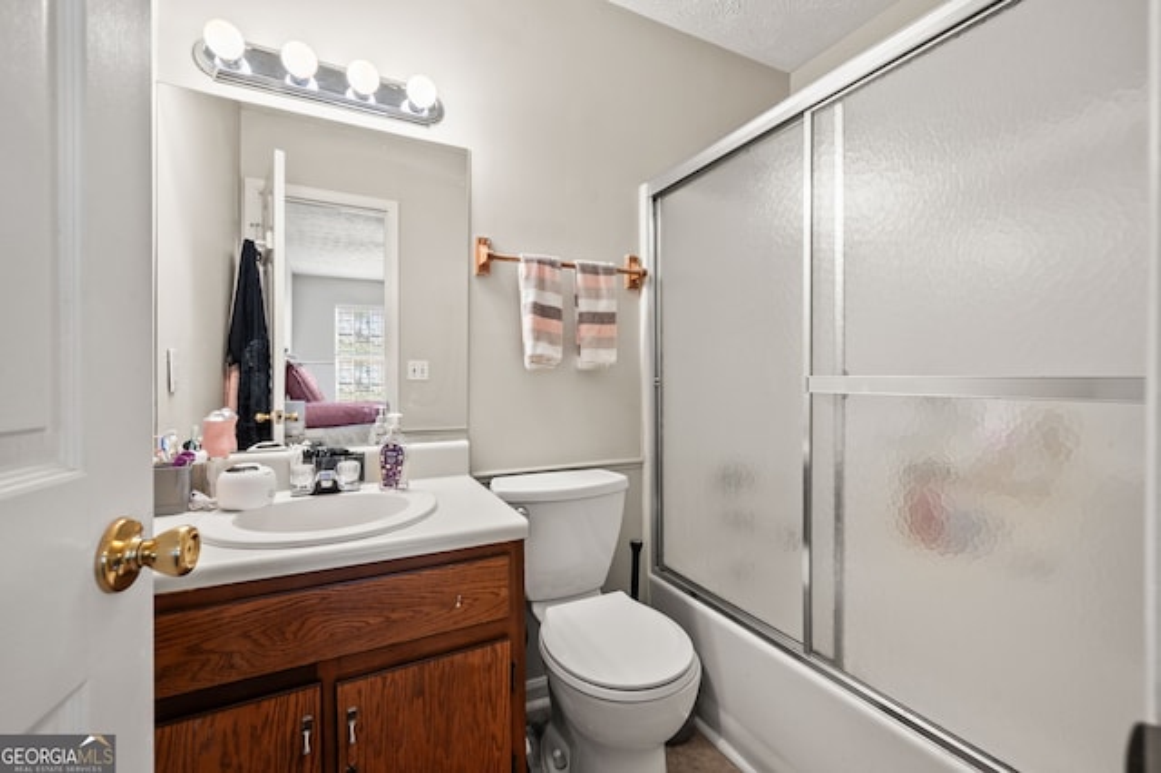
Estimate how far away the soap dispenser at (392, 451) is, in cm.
144.0
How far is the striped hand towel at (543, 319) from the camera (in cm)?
172.6
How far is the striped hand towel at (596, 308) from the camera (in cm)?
182.4
